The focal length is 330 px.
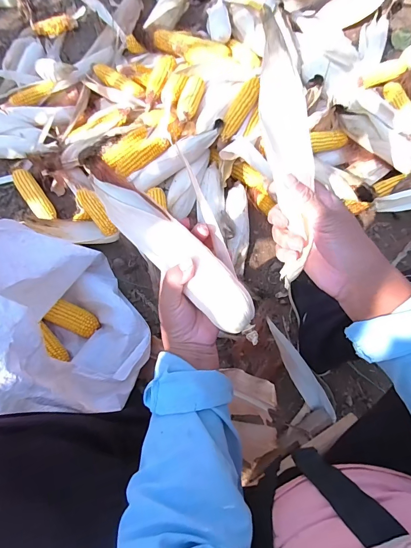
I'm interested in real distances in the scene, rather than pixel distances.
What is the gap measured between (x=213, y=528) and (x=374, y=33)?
119.3 centimetres

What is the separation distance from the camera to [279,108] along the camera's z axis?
1.032 feet

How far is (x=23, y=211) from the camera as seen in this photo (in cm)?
80.9

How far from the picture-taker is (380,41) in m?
0.917

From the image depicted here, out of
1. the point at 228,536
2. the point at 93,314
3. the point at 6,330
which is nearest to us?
the point at 228,536

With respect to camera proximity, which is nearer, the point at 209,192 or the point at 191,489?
the point at 191,489

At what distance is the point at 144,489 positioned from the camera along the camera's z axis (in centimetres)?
29.0

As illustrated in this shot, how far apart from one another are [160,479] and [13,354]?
210 mm

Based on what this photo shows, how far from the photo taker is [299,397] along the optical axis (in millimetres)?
662

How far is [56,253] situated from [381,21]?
3.567ft

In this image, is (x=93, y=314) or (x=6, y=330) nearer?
(x=6, y=330)

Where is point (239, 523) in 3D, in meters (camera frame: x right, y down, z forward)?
(0.029, 0.214, 0.286)

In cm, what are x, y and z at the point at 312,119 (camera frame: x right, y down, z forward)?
(25.2, -36.4, 78.5)

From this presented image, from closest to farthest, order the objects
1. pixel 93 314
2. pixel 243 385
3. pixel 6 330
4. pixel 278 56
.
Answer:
pixel 278 56, pixel 6 330, pixel 243 385, pixel 93 314

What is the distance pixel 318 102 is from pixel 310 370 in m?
0.666

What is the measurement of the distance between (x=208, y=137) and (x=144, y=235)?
0.488 meters

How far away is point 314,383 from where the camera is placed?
65.5 cm

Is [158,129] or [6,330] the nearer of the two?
[6,330]

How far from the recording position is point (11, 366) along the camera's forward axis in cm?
36.4

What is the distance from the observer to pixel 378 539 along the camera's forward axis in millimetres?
252

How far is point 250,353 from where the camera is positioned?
0.679 metres

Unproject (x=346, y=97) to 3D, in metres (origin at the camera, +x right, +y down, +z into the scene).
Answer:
(0.362, -0.454, 0.853)

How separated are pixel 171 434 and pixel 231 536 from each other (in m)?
0.095
